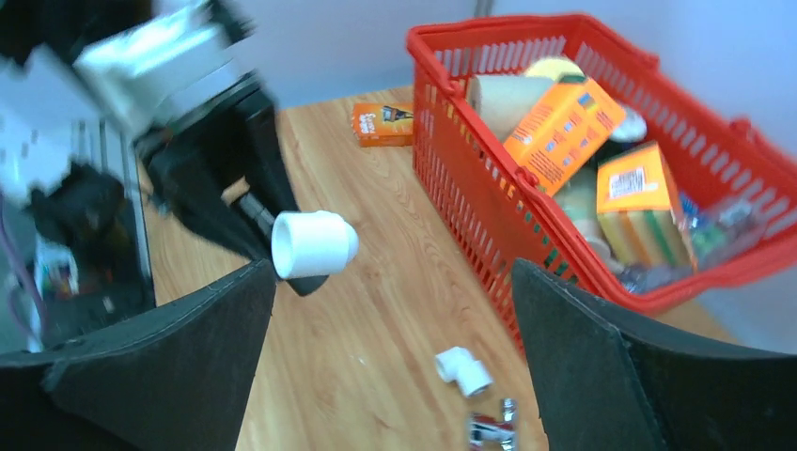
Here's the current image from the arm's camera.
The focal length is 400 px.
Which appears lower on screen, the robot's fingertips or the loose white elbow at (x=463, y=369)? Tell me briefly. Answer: In the picture, the loose white elbow at (x=463, y=369) appears lower than the robot's fingertips.
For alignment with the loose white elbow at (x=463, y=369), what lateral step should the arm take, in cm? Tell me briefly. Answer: 8.6 centimetres to the right, roughly.
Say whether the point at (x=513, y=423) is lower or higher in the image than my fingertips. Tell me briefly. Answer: In the image, the point at (x=513, y=423) appears lower than the fingertips.
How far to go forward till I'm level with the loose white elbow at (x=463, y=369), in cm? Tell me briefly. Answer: 8.6 centimetres.
